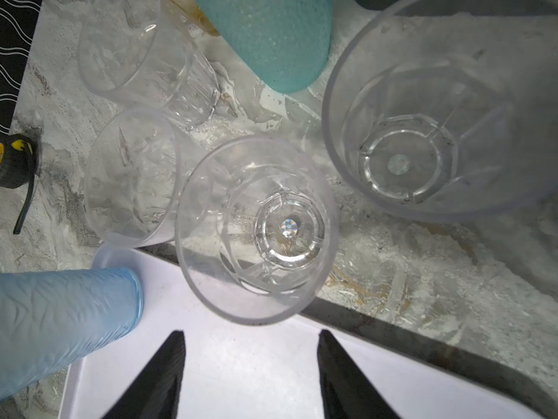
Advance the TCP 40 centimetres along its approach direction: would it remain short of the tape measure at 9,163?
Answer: No.
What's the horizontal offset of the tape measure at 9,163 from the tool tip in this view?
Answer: About 337 millimetres left, I think.
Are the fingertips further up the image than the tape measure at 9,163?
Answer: No.
